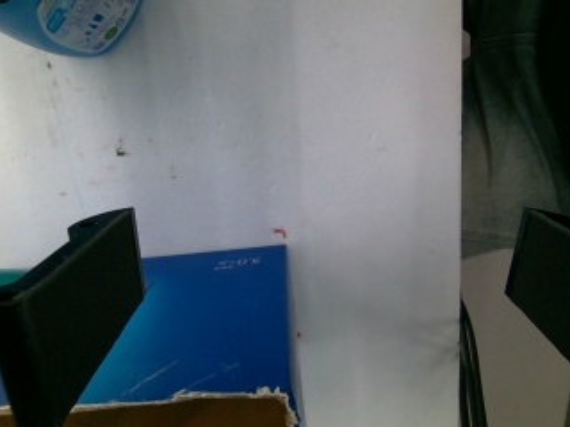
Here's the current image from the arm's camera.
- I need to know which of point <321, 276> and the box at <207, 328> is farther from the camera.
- My answer is point <321, 276>.
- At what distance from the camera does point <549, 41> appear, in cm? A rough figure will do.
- 36 cm or so.
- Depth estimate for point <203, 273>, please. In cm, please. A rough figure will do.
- The depth is 27 cm.
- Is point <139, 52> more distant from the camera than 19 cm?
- yes
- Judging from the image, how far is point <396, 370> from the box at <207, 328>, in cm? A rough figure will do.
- Roughly 22 cm in a straight line.
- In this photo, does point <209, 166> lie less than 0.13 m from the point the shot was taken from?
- no
